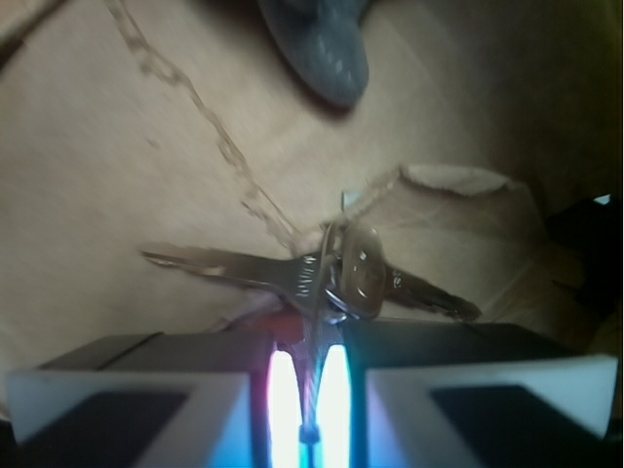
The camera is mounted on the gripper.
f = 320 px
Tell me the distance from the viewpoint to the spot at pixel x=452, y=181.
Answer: It's 85 mm away.
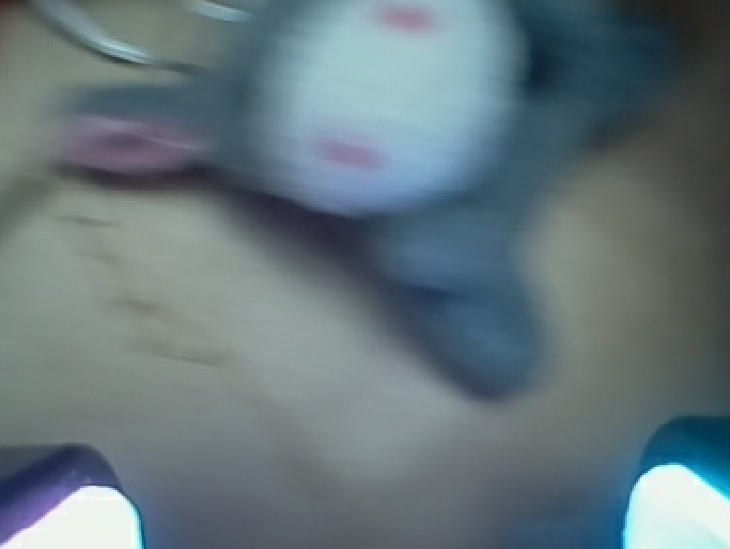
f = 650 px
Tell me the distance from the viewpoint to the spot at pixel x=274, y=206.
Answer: It's 109 mm away.
